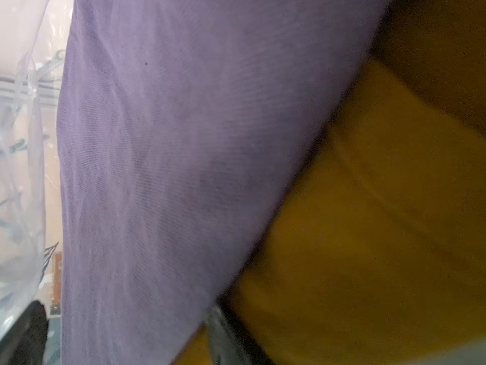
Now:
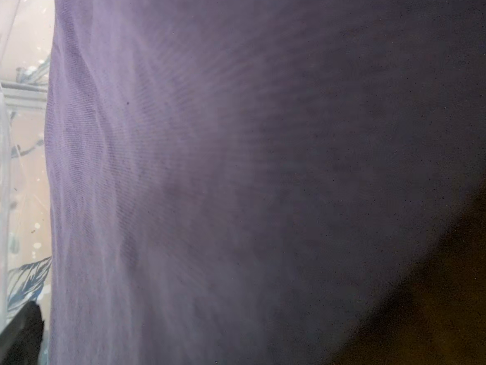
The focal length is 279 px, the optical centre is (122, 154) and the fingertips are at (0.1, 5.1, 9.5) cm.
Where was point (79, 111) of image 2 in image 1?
[95, 88]
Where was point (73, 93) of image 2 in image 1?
[90, 72]
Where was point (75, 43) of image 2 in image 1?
[94, 28]
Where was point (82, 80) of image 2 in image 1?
[99, 60]
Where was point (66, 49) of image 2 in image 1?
[85, 33]
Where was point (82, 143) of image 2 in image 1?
[96, 116]
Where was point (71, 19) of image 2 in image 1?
[91, 7]
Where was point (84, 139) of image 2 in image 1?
[100, 112]
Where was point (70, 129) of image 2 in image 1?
[86, 106]
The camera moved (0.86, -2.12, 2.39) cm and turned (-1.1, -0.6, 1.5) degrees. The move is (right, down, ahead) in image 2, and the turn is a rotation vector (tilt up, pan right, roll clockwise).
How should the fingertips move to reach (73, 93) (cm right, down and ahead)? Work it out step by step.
Match in image 1: (90, 72)
Lens distortion: small, but non-square pixels can throw off triangulation
Depth ~ 14.4 cm
Right of the camera ~ -2.5 cm
Down from the camera ~ -2.9 cm
From the fingertips = (right, down, depth) - fingertips = (-2.5, -2.9, 14.4) - (0.1, 5.1, 9.5) = (-2.6, -8.0, 4.9) cm
Is that point where the fingertips would close? no
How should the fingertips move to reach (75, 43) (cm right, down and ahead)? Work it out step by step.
Match in image 1: (94, 28)
Lens distortion: small, but non-square pixels can throw off triangulation
Depth ~ 13.8 cm
Right of the camera ~ -2.3 cm
Down from the camera ~ -5.1 cm
From the fingertips = (right, down, depth) - fingertips = (-2.3, -5.1, 13.8) - (0.1, 5.1, 9.5) = (-2.4, -10.2, 4.3) cm
Is that point where the fingertips would close? no
